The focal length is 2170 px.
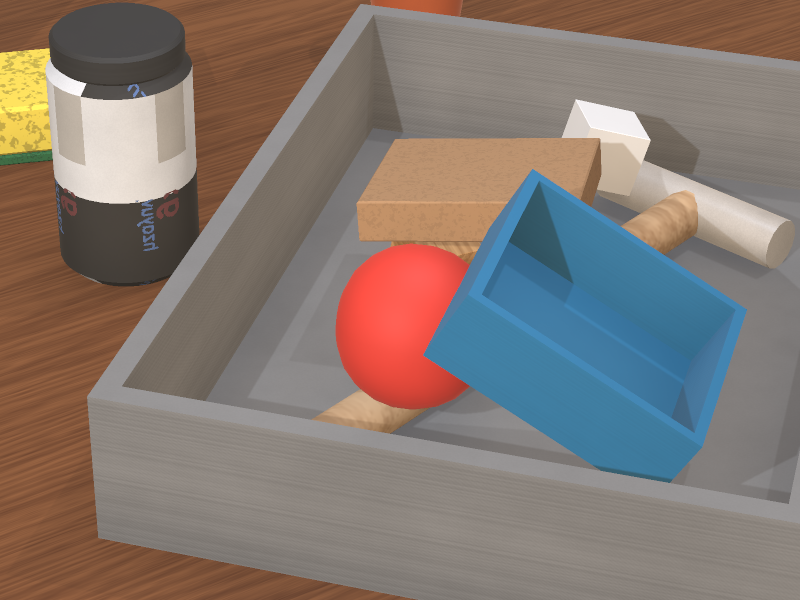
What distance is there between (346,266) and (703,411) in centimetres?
27.9

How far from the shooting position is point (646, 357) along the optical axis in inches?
38.17

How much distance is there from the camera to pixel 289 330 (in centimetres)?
107.4

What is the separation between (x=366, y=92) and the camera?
48.24 inches

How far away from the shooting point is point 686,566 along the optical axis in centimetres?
86.2

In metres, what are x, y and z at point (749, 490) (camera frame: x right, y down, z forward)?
(0.156, 0.085, 0.970)

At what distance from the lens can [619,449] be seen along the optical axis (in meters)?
0.899

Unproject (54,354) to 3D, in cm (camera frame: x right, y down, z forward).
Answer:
(-16.9, 2.7, 105.9)

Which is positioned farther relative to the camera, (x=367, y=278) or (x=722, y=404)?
(x=722, y=404)

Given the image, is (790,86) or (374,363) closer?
(374,363)

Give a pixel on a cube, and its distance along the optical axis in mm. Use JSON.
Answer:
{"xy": [614, 141], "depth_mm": 1123}

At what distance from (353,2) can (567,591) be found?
612mm

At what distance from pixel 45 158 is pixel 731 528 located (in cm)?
52.5

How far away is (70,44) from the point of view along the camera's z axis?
1052mm

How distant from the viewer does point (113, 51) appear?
104.6cm

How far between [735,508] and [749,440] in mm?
163

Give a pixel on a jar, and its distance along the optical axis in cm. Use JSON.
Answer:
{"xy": [123, 142], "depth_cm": 106.0}

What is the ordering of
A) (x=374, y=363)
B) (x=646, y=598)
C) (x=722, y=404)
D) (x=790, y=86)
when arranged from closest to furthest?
(x=646, y=598)
(x=374, y=363)
(x=722, y=404)
(x=790, y=86)

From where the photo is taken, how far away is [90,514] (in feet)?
3.132
